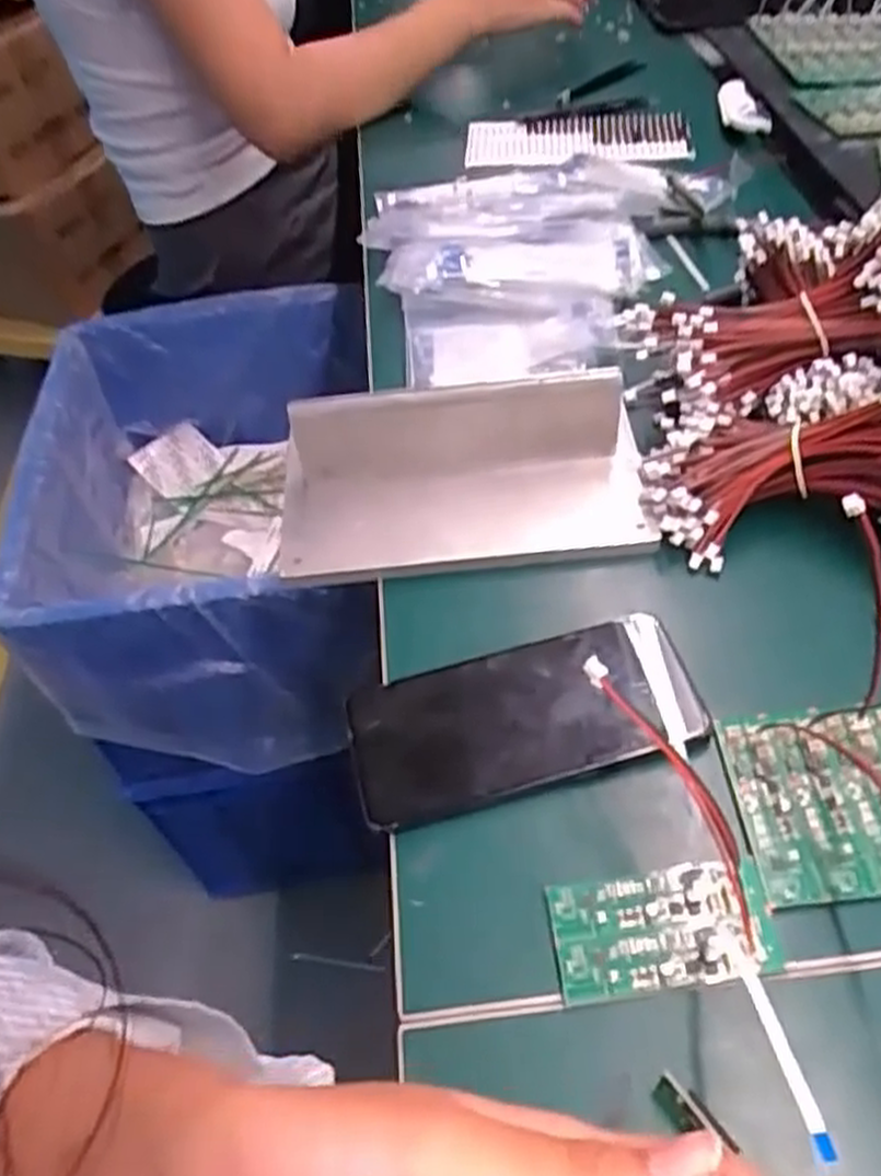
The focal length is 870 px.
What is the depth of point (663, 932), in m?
0.328
